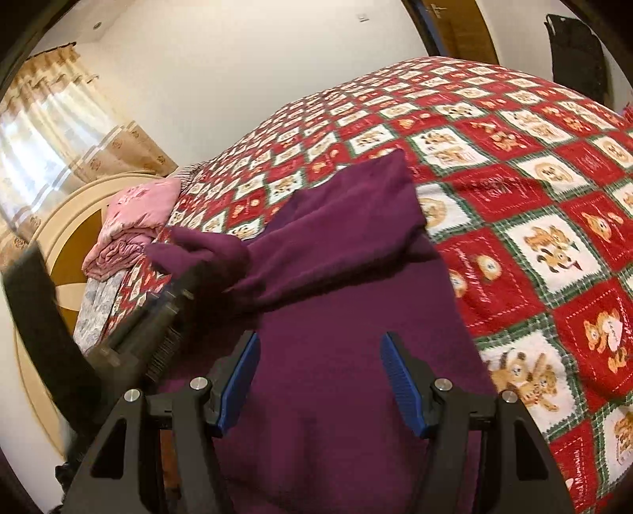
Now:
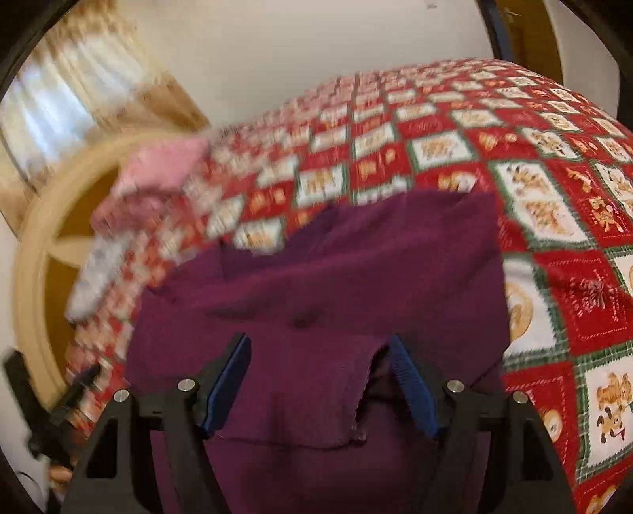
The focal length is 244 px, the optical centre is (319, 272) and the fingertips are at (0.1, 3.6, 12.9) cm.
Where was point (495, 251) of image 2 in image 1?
[407, 180]
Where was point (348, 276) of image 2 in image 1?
[313, 223]
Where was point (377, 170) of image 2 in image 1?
[326, 165]
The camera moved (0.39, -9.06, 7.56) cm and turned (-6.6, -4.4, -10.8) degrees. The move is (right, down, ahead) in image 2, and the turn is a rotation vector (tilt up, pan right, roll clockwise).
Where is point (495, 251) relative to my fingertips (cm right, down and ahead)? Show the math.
In image 1: (407, 180)
Lens distortion: too large to triangulate
Depth ≈ 14.5 cm
Right of the camera ≈ 13.1 cm
Down from the camera ≈ -1.6 cm
From the fingertips = (right, down, depth) − fingertips = (13.1, -1.6, 14.5) − (0.1, 3.6, 12.9) = (13.0, -5.2, 1.6) cm
Would closing now pinch that exact spot? no
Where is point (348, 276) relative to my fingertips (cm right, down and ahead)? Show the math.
In image 1: (313, 223)
Lens distortion: small
Corrected for the turn = (313, 223) rotated by (6.6, 4.4, 10.8) degrees = (344, 194)
Parallax in y = 194 − 276 = -82 px
Pixels from centre = 194 − 272 = -78 px
Depth = (focal length × move down − pixels from centre × move ahead) / parallax = (244 × (-9.06) − (-78) × 7.56) / (-82) = (-2210.64 − (-589.68)) / (-82) = -1620.96 / (-82) = 19.8 cm
Right of the camera = (x − centre x) × depth / focal length = (348 − 319) × 19.8 / 244 = 2.4 cm
Down from the camera = (y − centre y) × depth / focal length = (276 − 272) × 19.8 / 244 = 0.3 cm
From the fingertips = (right, down, depth) − fingertips = (2.4, 0.3, 19.8) − (0.1, 3.6, 12.9) = (2.3, -3.3, 6.9) cm
Would closing now pinch that exact spot? no
